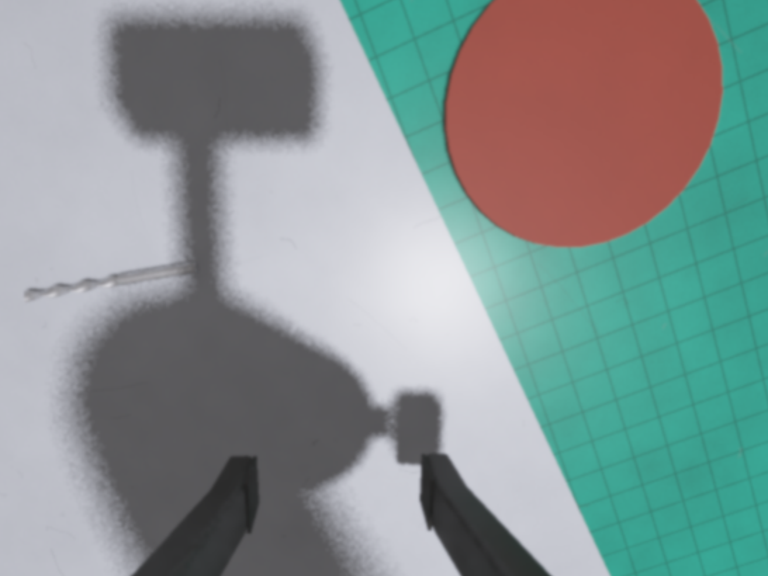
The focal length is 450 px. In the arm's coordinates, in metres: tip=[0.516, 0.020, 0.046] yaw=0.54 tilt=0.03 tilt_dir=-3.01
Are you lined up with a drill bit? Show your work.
Drill bit: pixel (117, 280)
Spot straight below the gripper: (340, 447)
Gap right in the picture: about -0.085 m
Gap up in the picture: about 0.074 m
Picture right, in the arm's axes = (cos(yaw), sin(yaw)) = (cos(0.54), sin(0.54)) = (0.858, 0.514)
Picture up, in the arm's axes = (-sin(yaw), cos(yaw)) = (-0.514, 0.858)
Move = gap right * picture right + gap up * picture up = -0.085 * (0.858, 0.514) + 0.074 * (-0.514, 0.858) = (-0.111, 0.020) m
Goal = tip + move = (0.516, 0.020) + (-0.111, 0.020) = (0.405, 0.040) m
Length of the move = sqrt((-0.111)^2 + 0.020^2) = 0.113 m
Lined up (within 0.02 m)? 0.113 >= 0.02, so no
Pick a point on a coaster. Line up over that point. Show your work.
Coaster: pixel (583, 100)
Spot straight below the gripper: (340, 447)
Gap right in the picture: about 0.086 m
Gap up in the picture: about 0.137 m
Picture right, in the arm's axes = (cos(yaw), sin(yaw)) = (cos(0.54), sin(0.54)) = (0.858, 0.514)
Picture up, in the arm's axes = (-sin(yaw), cos(yaw)) = (-0.514, 0.858)
Move = gap right * picture right + gap up * picture up = 0.086 * (0.858, 0.514) + 0.137 * (-0.514, 0.858) = (0.003, 0.162) m
Goal = tip + move = (0.516, 0.020) + (0.003, 0.162) = (0.519, 0.182) m
Length of the move = sqrt(0.003^2 + 0.162^2) = 0.162 m
Lined up before moving (within 0.02 m)? 0.162 >= 0.02, so no
